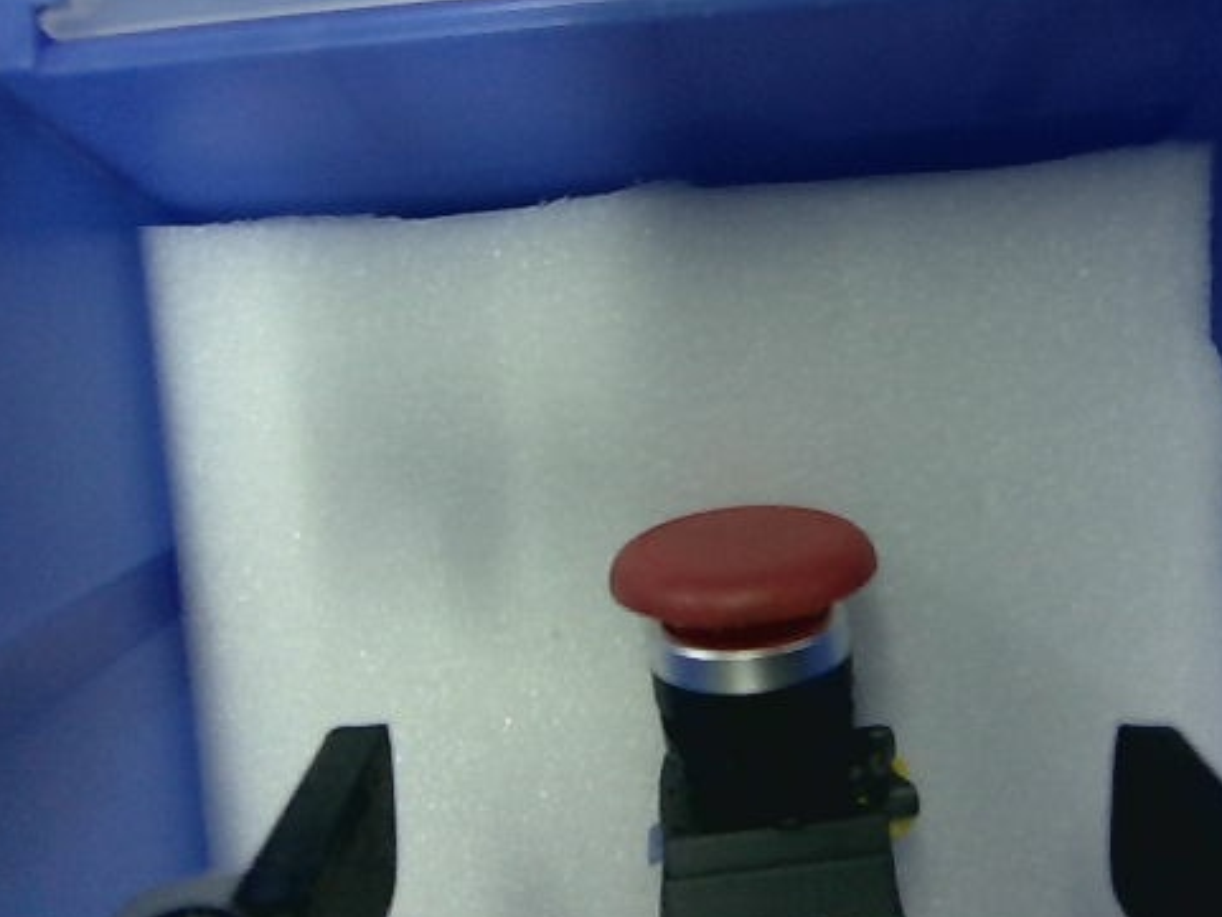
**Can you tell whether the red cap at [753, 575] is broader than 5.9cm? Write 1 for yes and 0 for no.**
0

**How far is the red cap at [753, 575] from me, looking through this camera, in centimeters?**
15.9cm

